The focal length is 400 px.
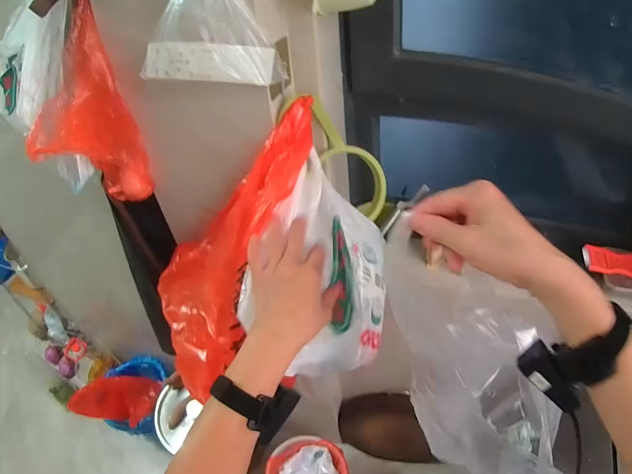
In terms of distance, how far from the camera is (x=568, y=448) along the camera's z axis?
2.149ft

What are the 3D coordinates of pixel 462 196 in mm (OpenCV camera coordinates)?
(112, -32, 291)

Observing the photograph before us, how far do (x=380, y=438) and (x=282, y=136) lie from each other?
114.5 centimetres

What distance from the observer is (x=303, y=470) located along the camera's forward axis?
109.6 cm

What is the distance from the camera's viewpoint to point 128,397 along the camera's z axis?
3.751 feet

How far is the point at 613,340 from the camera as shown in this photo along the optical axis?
0.736 feet

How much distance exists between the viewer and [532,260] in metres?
0.256

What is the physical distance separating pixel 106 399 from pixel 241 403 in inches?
44.13

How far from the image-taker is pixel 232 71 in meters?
0.391

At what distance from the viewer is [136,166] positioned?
540mm

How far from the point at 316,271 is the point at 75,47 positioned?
0.440 metres

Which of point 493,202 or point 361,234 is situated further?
point 361,234

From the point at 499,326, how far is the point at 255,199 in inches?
12.37

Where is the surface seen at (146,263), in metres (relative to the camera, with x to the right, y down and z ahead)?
(-0.304, 0.041, 0.664)

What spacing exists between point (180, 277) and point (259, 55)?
1.210 feet

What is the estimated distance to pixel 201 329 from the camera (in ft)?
1.853

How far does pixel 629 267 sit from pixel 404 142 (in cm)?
60.2

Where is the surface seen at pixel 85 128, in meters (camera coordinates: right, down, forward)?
(-0.314, -0.153, 0.459)

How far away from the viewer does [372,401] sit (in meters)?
1.198

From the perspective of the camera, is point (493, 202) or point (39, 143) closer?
point (493, 202)
